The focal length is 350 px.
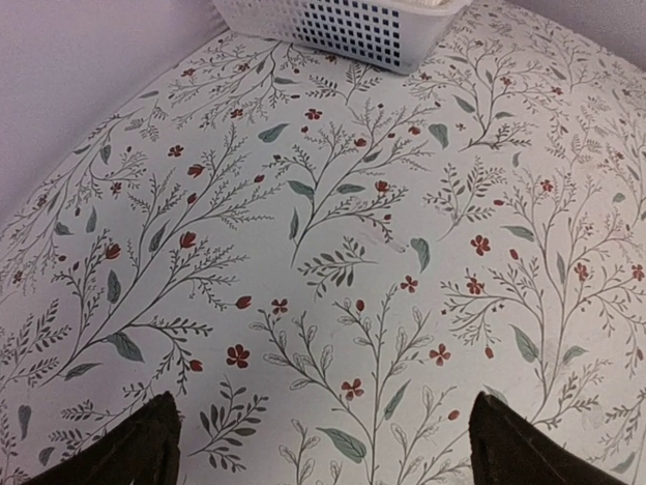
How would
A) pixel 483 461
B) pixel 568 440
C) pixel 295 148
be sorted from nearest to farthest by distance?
pixel 483 461, pixel 568 440, pixel 295 148

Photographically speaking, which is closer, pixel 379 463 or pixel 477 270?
pixel 379 463

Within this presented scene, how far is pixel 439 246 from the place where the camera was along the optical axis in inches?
10.20

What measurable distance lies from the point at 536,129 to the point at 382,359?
0.291 metres

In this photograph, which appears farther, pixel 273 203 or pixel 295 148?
pixel 295 148

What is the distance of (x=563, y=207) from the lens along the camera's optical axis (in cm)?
27.0

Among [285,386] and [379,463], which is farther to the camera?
[285,386]

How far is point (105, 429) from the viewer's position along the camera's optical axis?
0.655ft

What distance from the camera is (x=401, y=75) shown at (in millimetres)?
363

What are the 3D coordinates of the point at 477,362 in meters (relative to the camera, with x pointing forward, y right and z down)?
(0.215, 0.105, 0.081)

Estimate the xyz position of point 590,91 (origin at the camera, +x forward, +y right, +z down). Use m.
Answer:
(0.357, 0.366, -0.205)

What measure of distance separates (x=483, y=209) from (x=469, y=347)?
0.117 metres

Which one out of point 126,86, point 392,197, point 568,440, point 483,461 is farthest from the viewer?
point 126,86

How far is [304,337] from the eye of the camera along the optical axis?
0.759ft

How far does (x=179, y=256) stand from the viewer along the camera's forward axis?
0.266m

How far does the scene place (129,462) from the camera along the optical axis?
0.064 metres

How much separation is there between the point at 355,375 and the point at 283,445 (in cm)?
6.5

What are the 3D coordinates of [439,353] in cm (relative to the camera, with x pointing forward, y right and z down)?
(22.0, 7.8, 7.4)

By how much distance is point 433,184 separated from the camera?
0.287 metres

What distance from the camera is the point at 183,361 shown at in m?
0.226

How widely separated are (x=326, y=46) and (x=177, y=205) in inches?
9.85

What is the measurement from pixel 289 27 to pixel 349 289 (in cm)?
31.8

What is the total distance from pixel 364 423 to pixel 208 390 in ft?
0.345
